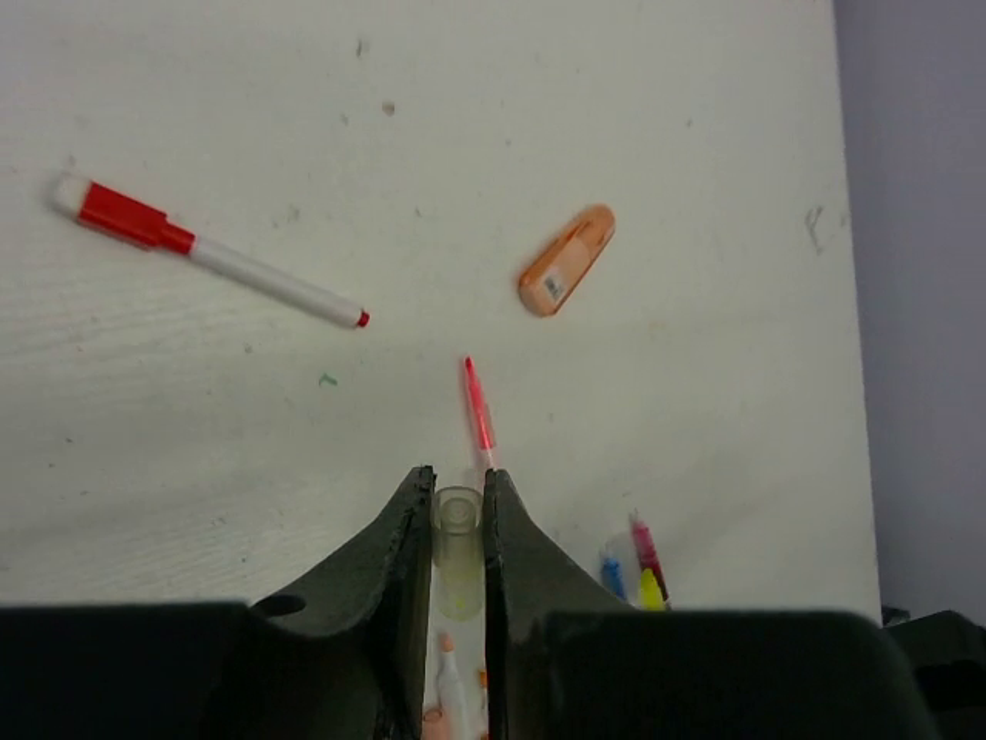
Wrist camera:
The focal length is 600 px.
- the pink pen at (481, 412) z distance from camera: 29 cm
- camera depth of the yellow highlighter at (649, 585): 38 cm
